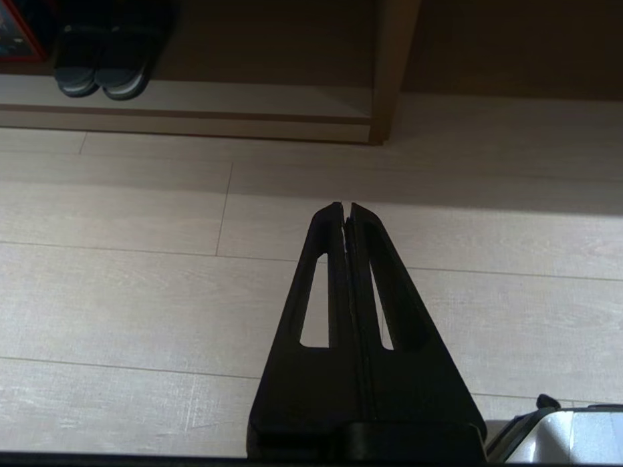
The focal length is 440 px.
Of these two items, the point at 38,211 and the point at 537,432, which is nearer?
the point at 537,432

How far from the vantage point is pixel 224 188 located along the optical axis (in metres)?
0.813

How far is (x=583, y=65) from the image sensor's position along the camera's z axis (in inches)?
36.11

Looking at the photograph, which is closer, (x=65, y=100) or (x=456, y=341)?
(x=456, y=341)

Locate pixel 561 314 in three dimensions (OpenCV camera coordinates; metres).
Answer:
(0.404, 0.131, 0.703)

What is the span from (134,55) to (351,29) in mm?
426

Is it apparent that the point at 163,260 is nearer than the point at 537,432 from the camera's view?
No

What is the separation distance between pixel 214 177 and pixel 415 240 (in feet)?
1.279

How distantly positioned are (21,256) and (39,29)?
0.435 metres

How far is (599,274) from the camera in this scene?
0.729 meters

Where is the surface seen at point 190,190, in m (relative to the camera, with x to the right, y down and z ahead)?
(-0.228, -0.081, 0.813)

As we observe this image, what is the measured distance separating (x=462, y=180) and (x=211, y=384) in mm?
566

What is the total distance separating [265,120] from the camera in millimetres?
806

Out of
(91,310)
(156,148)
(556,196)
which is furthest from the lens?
(156,148)

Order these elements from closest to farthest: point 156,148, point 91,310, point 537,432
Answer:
point 537,432, point 91,310, point 156,148

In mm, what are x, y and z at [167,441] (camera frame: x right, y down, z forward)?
(-212, 307, 630)

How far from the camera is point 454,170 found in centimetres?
82.0

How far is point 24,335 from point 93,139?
0.392 meters

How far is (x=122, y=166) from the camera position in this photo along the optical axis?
837 millimetres

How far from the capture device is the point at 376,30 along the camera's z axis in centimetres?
78.3

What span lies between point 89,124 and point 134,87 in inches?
5.16

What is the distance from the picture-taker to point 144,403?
0.653m

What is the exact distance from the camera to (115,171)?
0.832 meters
